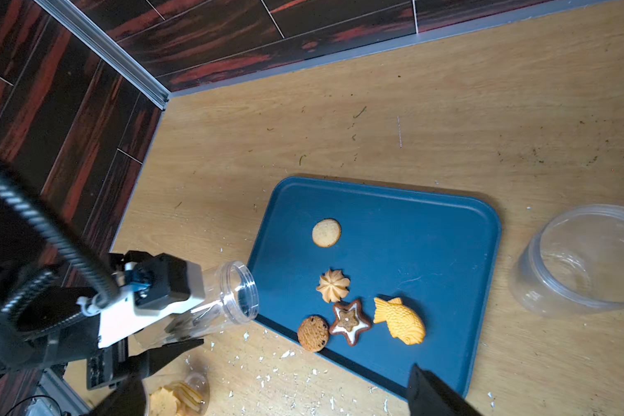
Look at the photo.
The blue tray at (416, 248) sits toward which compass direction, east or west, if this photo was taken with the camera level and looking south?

West.

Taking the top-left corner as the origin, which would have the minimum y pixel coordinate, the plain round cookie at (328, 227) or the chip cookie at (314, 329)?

The plain round cookie.

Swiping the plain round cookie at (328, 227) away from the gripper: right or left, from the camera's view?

Right.

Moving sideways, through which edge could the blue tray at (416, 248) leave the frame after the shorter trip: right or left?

Right.

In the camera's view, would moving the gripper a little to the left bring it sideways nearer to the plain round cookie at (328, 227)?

No.

